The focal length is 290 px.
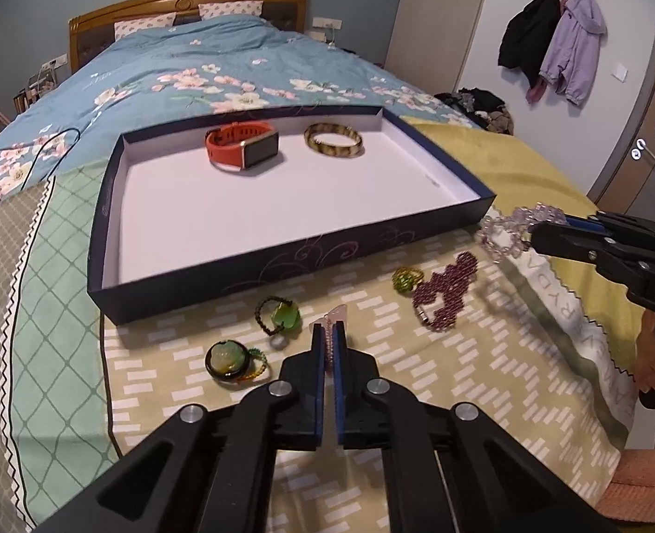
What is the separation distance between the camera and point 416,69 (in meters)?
1.840

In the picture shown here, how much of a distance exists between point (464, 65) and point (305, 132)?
1.984m

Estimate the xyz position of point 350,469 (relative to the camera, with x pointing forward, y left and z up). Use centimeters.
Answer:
(10.3, -1.0, -8.9)

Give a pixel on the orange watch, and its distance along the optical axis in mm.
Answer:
(242, 146), 202 mm

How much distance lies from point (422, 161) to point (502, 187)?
11.5cm

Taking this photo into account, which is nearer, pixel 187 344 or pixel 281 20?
pixel 187 344

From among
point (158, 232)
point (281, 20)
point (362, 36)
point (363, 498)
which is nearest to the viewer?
point (363, 498)

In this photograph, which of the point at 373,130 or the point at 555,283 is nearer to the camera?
the point at 555,283

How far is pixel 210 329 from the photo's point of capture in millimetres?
135

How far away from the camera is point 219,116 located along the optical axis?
0.766 ft

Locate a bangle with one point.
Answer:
(334, 140)

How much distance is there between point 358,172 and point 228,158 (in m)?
0.114

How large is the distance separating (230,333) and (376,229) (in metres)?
0.099

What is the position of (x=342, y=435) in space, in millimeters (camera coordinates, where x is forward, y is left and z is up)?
(68, -4, -46)

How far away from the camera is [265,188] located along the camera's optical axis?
21.1cm

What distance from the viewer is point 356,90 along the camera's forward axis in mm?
735

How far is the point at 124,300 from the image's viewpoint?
0.112 metres

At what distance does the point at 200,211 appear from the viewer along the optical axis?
0.185 meters

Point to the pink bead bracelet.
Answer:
(337, 315)

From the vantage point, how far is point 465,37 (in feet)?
4.344
